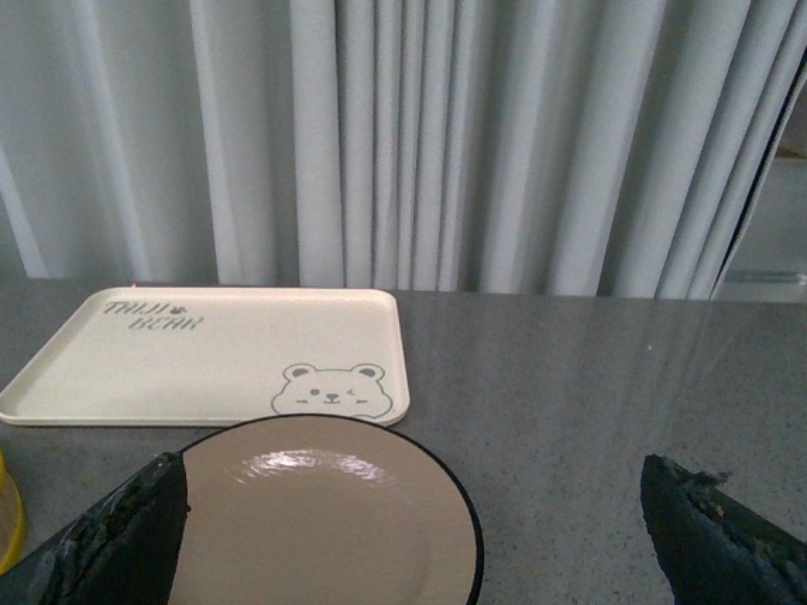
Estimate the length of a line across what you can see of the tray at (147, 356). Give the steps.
Real size: about 37.8 cm
Edges: (35, 356), (402, 356)
Size in the image = 402 - 35 = 367 px
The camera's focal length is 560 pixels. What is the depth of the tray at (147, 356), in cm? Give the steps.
Distance = focal length * real size / size in the image = 560 * 37.8 / 367 = 57.7 cm
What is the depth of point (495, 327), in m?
0.661
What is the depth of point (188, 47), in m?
0.623
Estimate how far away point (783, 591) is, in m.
0.070
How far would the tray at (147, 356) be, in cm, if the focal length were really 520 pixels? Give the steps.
Distance = focal length * real size / size in the image = 520 * 37.8 / 367 = 53.6 cm
